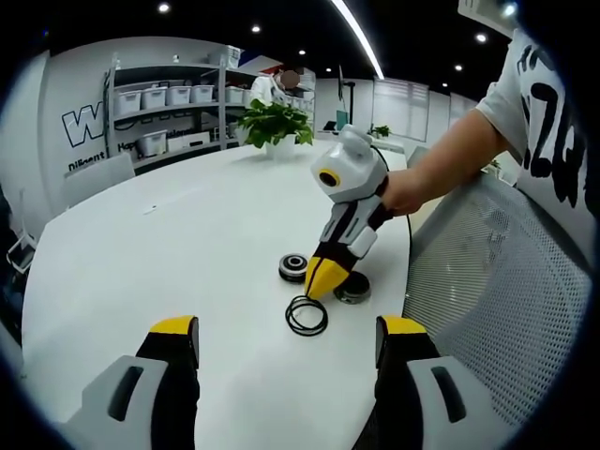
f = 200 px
Which is further into the scene, point [432, 248] or point [227, 118]?
Answer:
Point [227, 118]
What distance separates point [244, 96] from the camera? In feet, please.
Answer:
Around 7.9 ft
Which is further into the scene, point [141, 315] or point [313, 99]?
Answer:
Point [313, 99]
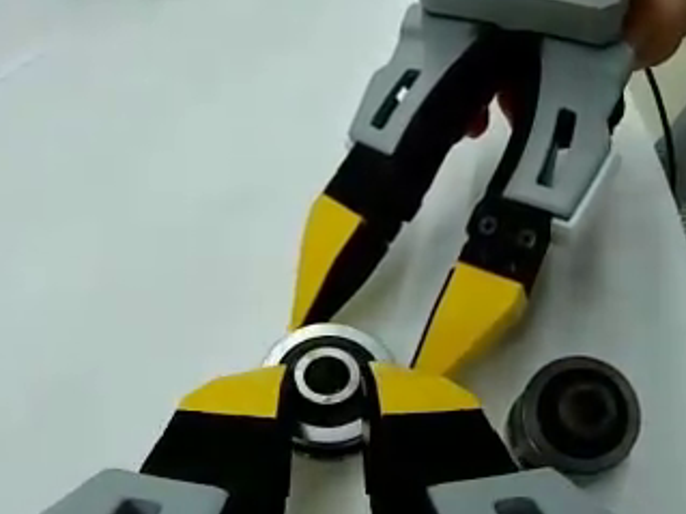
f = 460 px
Which is further into the scene, point [325, 18] or point [87, 450]?
Answer:
Point [325, 18]
What distance separates point [160, 179] from the camera? In feet, please.
Answer:
Around 0.7 ft
Which is further into the scene, point [383, 175] or point [237, 78]?
Answer:
Point [237, 78]
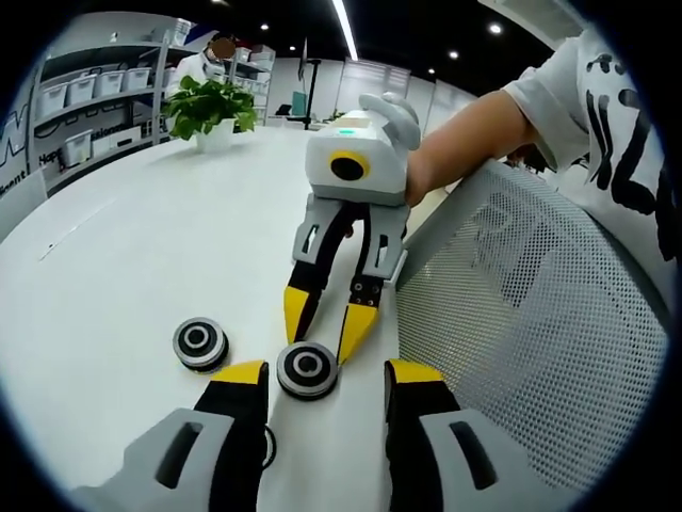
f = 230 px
Which is further into the scene, point [160, 228] or point [265, 367]?
Answer:
Point [160, 228]
What distance separates point [256, 79] from the camera? In feet, please.
Answer:
Around 10.3 ft
Which is further into the scene, point [329, 91] or point [274, 129]?
Answer:
Point [329, 91]
